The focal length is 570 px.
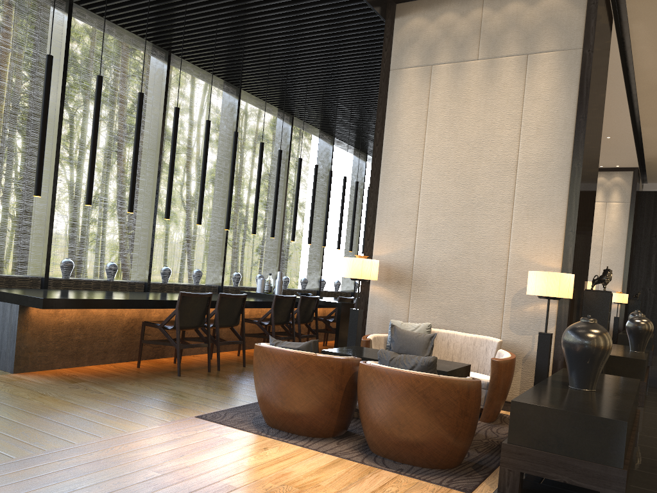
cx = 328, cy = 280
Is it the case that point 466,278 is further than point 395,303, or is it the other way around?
point 395,303

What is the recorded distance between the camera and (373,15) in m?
6.08

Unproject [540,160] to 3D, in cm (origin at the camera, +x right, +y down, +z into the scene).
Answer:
(198, -112, 530)

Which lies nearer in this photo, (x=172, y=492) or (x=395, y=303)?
(x=172, y=492)

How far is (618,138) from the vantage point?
10703mm

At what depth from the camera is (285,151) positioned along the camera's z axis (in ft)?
33.9

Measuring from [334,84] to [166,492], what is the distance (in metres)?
7.00

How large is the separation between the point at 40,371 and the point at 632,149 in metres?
11.2

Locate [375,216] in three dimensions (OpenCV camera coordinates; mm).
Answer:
(511, -688, 6152)

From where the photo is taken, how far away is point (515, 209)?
5.40 metres

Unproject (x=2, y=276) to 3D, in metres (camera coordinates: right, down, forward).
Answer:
(-3.50, -0.03, 6.10)

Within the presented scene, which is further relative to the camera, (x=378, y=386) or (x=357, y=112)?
(x=357, y=112)

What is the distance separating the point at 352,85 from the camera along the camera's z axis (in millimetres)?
8335

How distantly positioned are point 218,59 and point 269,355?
18.1ft

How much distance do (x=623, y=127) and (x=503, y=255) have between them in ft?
20.4

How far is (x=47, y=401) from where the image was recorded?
4.19m

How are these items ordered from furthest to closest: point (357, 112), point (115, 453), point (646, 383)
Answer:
point (357, 112)
point (646, 383)
point (115, 453)

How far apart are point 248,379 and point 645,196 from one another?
544 inches

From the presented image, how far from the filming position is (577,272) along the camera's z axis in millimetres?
5382

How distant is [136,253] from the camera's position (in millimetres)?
7607

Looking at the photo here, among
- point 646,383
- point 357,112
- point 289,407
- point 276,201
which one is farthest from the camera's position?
point 357,112

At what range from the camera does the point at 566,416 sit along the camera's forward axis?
3.01 meters

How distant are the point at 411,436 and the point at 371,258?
303 centimetres
